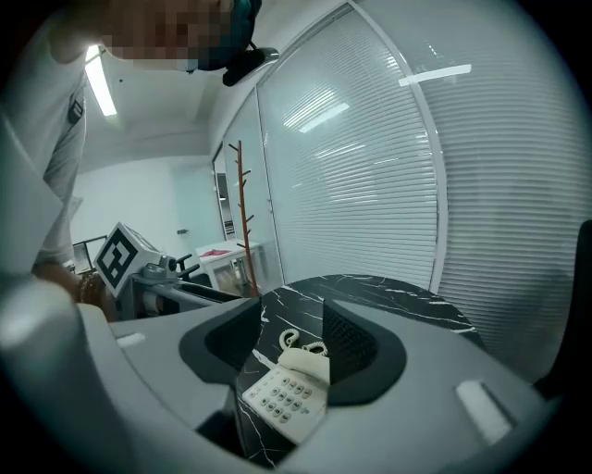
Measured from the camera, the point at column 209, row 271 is 111.7 centimetres away.
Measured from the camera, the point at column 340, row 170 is 63.4 centimetres away.
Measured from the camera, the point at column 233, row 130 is 140.0 centimetres away.
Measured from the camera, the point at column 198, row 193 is 236.5 centimetres away.
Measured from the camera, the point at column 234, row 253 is 125.9 centimetres away.
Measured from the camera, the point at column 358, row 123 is 49.9 centimetres away.
